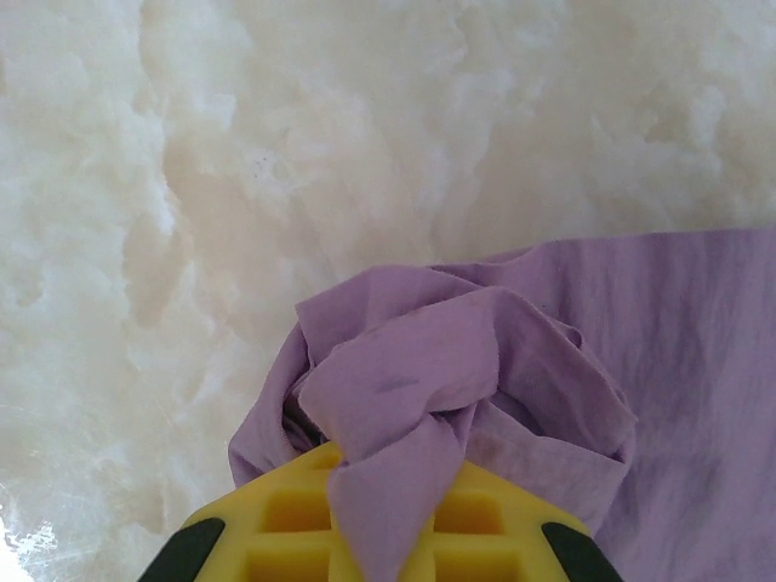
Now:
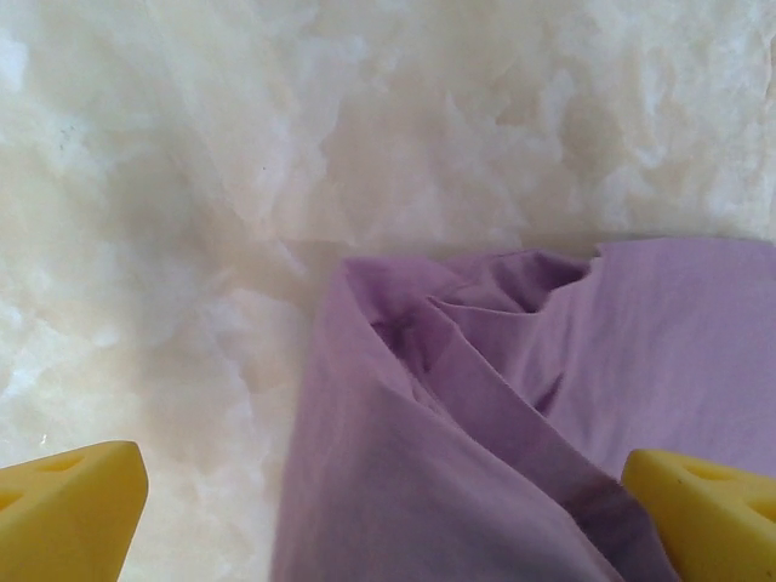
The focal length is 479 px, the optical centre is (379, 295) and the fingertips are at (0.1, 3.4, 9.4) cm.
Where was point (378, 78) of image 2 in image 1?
[525, 104]
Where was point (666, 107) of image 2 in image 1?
out of view
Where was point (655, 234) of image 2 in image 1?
out of view
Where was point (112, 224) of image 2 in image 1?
[292, 242]
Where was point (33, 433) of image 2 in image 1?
[216, 439]
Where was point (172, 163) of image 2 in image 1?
[344, 186]
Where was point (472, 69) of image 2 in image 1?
[615, 91]
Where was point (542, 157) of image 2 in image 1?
[698, 169]
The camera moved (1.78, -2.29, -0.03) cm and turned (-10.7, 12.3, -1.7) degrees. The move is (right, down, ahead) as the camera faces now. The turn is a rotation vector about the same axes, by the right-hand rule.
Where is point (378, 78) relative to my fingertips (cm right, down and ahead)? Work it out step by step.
In image 1: (525, 104)
Lens distortion: small
Without the rotation = (525, 104) rotated by (10.7, -12.3, 1.7) degrees = (433, 5)
Shift in y = 5 - 78 = -73 px
Pixels from centre = 5 - 295 = -290 px
Depth = (focal length * move down - pixels from centre * move ahead) / shift = (479 * (-2.29) - (-290) * (-0.03)) / (-73) = (-1096.91 - 8.7) / (-73) = -1105.61 / (-73) = 15.1 cm
Right of the camera = (x - centre x) * depth / focal length = (378 - 379) * 15.1 / 479 = 0.0 cm
Down from the camera = (y - centre y) * depth / focal length = (78 - 295) * 15.1 / 479 = -6.8 cm
Offset = (right, down, depth) - fingertips = (0.0, -6.8, 15.1) - (0.1, 3.4, 9.4) = (-0.1, -10.2, 5.7) cm
Between the fingers? no
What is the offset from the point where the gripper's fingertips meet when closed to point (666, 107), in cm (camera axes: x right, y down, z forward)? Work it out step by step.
In image 1: out of view, so can't triangulate
Depth by eye ~ 21.4 cm
Right of the camera ~ 13.0 cm
Down from the camera ~ -8.5 cm
Offset = (right, down, depth) - fingertips = (13.0, -8.5, 21.4) - (0.1, 3.4, 9.4) = (12.9, -11.9, 12.0) cm
Between the fingers? no
